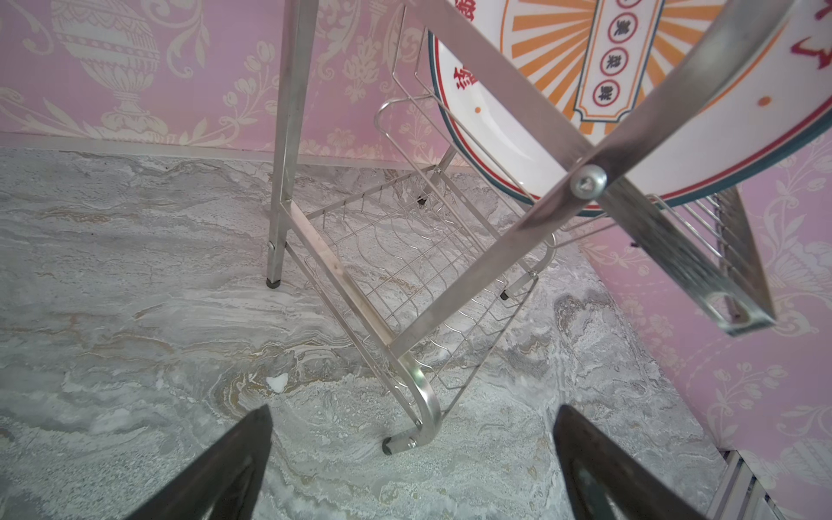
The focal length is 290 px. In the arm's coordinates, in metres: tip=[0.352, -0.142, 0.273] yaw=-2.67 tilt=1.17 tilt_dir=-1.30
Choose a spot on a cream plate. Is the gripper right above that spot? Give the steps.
Cream plate: pixel (599, 51)
Going straight down, the gripper lands at: (297, 471)
Gap right in the image ≈ 0.073 m
Gap up in the image ≈ 0.160 m
Image right, in the arm's axes = (cos(yaw), sin(yaw)) = (cos(-2.67), sin(-2.67)) = (-0.891, -0.454)
Image up, in the arm's axes = (-sin(yaw), cos(yaw)) = (0.454, -0.891)
Move = gap right × image right + gap up × image up = 0.073 × (-0.891, -0.454) + 0.160 × (0.454, -0.891) = (0.008, -0.176) m
Target = tip + move = (0.352, -0.142) + (0.008, -0.176) = (0.360, -0.318) m
Length of the move = √(0.008² + (-0.176)²) = 0.176 m
Lined up (within 0.02 m)? 0.176 ≥ 0.02, so no
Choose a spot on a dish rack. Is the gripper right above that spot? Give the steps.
Dish rack: pixel (423, 262)
Going straight down, the gripper lands at: (297, 471)
Gap right in the image ≈ 0.140 m
Gap up in the image ≈ 0.277 m
Image right, in the arm's axes = (cos(yaw), sin(yaw)) = (cos(-2.67), sin(-2.67)) = (-0.891, -0.454)
Image up, in the arm's axes = (-sin(yaw), cos(yaw)) = (0.454, -0.891)
Move = gap right × image right + gap up × image up = 0.140 × (-0.891, -0.454) + 0.277 × (0.454, -0.891) = (0.001, -0.310) m
Target = tip + move = (0.352, -0.142) + (0.001, -0.310) = (0.353, -0.452) m
Length of the move = √(0.001² + (-0.310)²) = 0.310 m
Lined up (within 0.02 m)? 0.310 ≥ 0.02, so no
